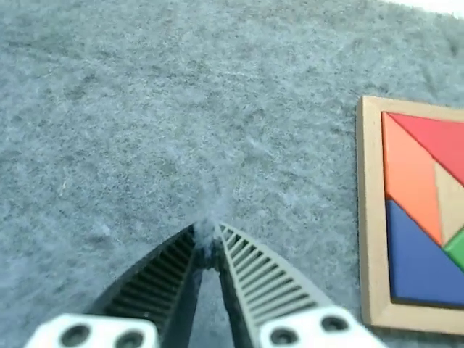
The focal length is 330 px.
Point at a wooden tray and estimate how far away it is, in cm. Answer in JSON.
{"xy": [371, 217], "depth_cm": 15.8}
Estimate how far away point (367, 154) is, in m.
0.169
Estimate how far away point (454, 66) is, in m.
0.207
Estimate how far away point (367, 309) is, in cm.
14.6
